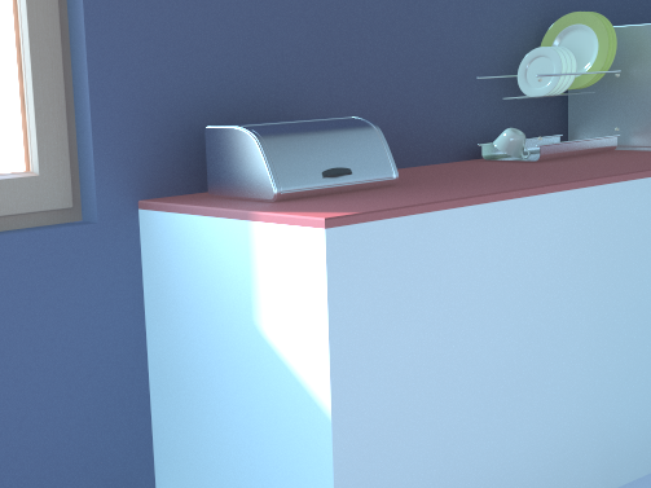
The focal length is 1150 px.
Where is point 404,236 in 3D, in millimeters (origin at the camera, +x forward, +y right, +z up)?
(2202, 149, 14)

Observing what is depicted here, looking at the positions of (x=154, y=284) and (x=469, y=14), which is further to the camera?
(x=469, y=14)

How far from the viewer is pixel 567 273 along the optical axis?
8.43 ft

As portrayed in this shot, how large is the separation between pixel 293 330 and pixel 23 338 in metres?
0.59

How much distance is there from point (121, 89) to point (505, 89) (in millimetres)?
1289

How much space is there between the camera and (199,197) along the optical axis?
2.51 meters

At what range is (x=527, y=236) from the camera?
2460 mm

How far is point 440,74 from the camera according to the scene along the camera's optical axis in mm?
3124

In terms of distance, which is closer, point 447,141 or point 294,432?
point 294,432

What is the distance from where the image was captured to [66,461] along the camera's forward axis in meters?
2.42

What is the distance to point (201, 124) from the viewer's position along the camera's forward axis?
259 centimetres

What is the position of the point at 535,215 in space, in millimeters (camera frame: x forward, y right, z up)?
(2472, 442, 60)

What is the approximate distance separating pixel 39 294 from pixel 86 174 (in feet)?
0.93

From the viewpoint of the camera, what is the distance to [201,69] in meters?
2.58

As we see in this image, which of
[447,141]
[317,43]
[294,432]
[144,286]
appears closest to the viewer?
[294,432]

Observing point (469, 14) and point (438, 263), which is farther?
point (469, 14)

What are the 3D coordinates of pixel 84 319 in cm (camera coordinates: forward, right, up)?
(242, -52, -16)

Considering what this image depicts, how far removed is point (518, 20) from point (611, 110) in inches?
14.7

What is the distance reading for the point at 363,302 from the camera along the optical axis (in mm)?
2141

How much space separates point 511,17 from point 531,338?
46.0 inches

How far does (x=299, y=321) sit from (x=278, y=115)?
758mm

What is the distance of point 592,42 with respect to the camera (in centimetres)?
326

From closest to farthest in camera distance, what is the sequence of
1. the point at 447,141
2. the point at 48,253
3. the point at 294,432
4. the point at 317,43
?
the point at 294,432
the point at 48,253
the point at 317,43
the point at 447,141
